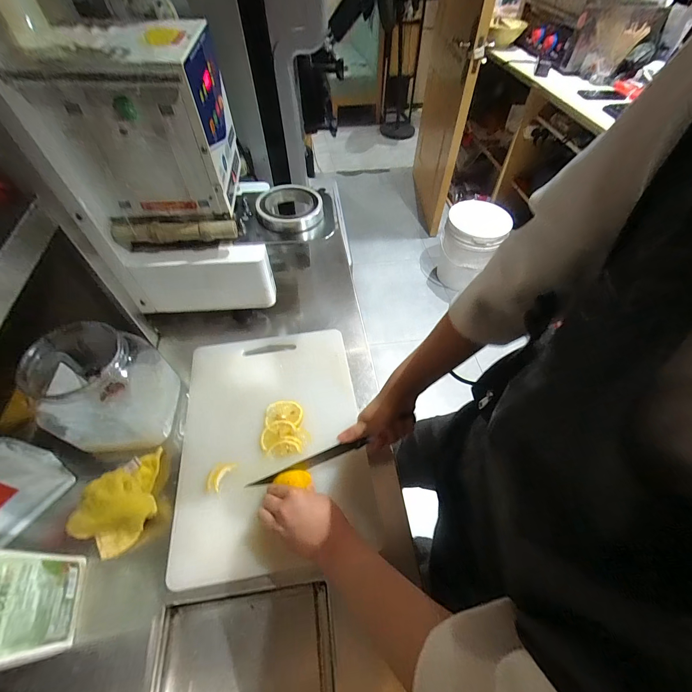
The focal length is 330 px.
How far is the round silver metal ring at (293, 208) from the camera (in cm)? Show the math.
Endpoints: (255, 211), (323, 211)
Physical size ≈ 12.9 cm
Size in pixels = 323 - 255 = 68 px
Distance from the camera = focal length * physical size / size in pixels = 330 * 12.9 / 68 = 62.6 cm
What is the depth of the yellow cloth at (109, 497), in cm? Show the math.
Endpoints: (162, 448), (96, 546)
Physical size ≈ 16.4 cm
Size in pixels = sqrt((162 - 96)^2 + (546 - 448)^2) = 118 px
Distance from the camera = focal length * physical size / size in pixels = 330 * 16.4 / 118 = 45.9 cm
